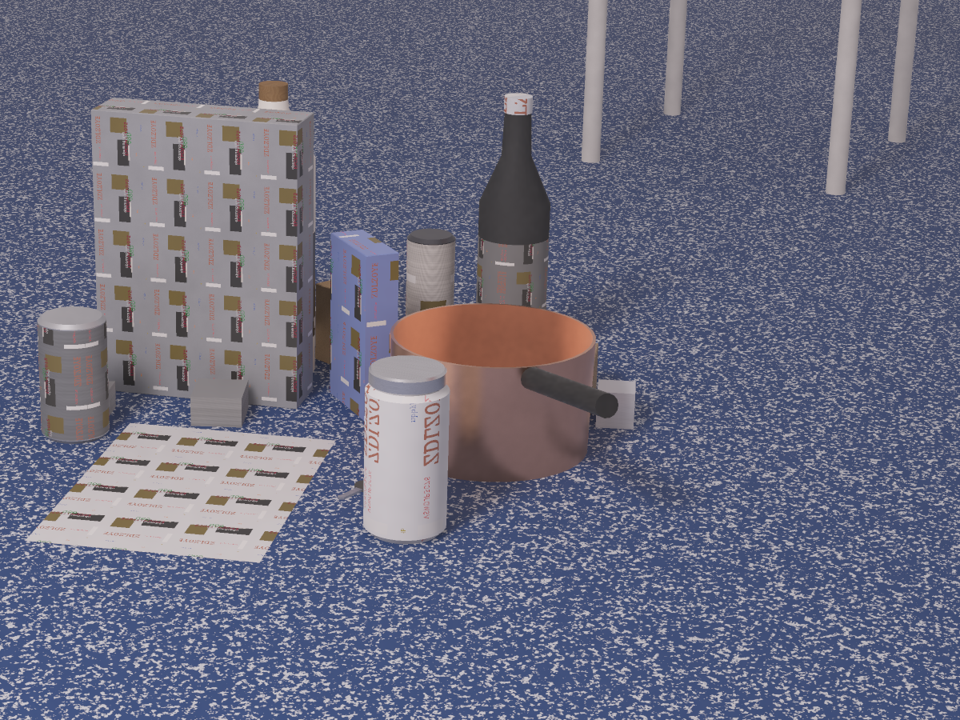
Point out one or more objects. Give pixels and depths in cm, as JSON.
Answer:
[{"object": "can", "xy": [73, 374], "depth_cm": 206.5}, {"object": "box", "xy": [205, 246], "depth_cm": 216.4}]

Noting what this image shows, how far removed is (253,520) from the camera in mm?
1928

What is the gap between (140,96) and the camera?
3592mm

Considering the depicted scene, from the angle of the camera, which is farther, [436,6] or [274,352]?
[436,6]

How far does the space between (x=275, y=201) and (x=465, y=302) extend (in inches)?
18.81

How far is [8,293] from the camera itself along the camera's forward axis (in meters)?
2.544

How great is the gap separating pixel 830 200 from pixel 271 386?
1.159 meters

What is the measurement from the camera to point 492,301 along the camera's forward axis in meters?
2.285

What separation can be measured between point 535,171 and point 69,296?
62.3cm

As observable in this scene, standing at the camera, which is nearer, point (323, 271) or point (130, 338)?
point (130, 338)

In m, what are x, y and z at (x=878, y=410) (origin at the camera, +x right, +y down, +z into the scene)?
(0.417, 0.053, 2.249)

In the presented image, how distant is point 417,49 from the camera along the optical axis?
159.73 inches

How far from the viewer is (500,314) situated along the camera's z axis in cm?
217.9

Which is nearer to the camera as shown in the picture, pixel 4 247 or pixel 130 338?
pixel 130 338

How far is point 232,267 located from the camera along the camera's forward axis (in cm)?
216.5

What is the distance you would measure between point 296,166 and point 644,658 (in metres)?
0.675

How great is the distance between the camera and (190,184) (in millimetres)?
2146

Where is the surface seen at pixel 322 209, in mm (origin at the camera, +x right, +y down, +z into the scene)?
(-216, -207, 2945)
